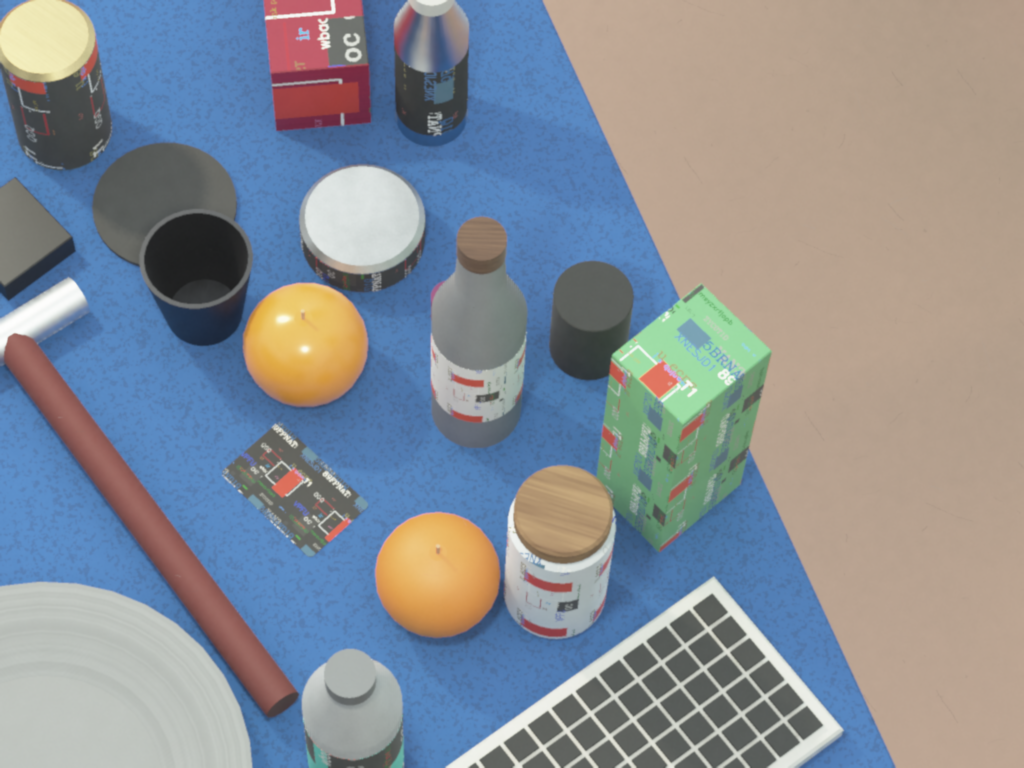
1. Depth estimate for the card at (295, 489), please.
1.9 m
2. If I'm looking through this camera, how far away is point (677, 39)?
2.9 m
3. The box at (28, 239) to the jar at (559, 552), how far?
0.5 m
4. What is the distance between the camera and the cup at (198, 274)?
1.9 m
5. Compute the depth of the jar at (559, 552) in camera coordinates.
1.7 m
